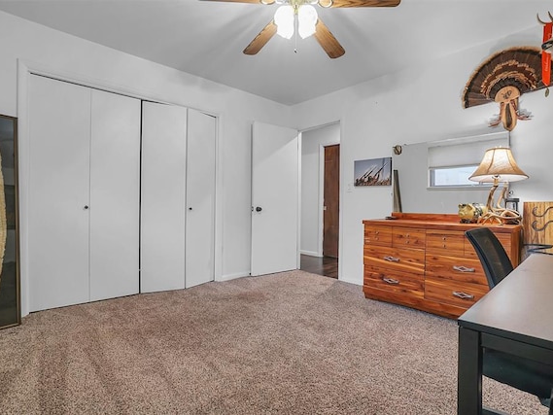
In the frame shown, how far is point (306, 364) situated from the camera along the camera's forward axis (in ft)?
6.23

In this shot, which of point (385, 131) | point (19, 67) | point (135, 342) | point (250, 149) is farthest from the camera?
point (250, 149)

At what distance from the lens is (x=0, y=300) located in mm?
2407

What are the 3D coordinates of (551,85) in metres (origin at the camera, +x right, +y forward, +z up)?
(2.32, 2.52, 1.03)

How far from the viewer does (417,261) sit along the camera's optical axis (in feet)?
9.41

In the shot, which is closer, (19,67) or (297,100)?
(19,67)

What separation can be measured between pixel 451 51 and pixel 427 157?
1.08 m

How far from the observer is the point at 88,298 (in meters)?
3.06

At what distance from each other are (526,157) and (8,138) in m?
4.44

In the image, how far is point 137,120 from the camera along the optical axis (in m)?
3.36

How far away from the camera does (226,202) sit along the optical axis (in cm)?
409

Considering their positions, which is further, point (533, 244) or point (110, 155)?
point (110, 155)

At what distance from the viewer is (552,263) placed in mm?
1387

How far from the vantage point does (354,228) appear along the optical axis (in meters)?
3.97

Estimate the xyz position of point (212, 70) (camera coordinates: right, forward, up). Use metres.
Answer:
(-0.77, 3.59, 1.64)

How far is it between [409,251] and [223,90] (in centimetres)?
305

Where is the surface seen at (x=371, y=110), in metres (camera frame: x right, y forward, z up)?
(1.20, 3.79, 1.23)

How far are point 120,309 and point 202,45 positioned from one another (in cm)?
271

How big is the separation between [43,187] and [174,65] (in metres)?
1.89

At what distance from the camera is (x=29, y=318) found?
262 centimetres

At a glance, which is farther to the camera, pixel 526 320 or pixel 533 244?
pixel 533 244

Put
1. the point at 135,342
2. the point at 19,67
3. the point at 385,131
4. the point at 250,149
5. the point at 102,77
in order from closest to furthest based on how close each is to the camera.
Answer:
the point at 135,342 → the point at 19,67 → the point at 102,77 → the point at 385,131 → the point at 250,149

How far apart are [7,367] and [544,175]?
13.8 ft
